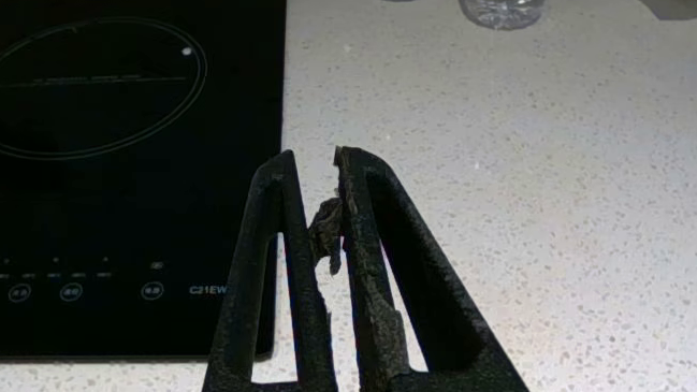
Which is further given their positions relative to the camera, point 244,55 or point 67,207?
point 244,55

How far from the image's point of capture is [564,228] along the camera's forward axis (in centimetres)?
42.1

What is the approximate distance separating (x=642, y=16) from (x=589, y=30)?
0.052 meters

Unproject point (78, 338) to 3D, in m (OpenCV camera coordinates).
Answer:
(-0.142, 0.075, 0.352)

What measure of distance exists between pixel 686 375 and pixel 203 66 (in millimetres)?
381

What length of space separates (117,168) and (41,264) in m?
0.088

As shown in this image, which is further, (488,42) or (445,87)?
(488,42)

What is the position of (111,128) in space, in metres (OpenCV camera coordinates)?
(-0.170, -0.048, 0.478)

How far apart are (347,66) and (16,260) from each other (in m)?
0.281

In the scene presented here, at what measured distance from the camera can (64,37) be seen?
56.2 cm

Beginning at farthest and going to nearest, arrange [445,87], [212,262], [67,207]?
[445,87], [67,207], [212,262]

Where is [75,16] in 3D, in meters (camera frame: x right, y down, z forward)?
(-0.242, -0.159, 0.588)

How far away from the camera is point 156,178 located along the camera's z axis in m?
0.439

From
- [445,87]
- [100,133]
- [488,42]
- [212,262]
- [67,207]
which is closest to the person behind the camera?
[212,262]

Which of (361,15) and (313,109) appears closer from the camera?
(313,109)

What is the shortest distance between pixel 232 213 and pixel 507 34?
284 millimetres

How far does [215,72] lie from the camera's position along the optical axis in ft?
1.726

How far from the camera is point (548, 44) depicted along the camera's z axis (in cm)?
55.7

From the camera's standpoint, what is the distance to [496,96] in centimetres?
51.2

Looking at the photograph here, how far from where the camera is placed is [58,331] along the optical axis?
355mm

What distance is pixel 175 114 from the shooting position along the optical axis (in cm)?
48.8

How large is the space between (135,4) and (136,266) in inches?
12.09

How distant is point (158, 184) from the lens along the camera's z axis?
1.431 ft
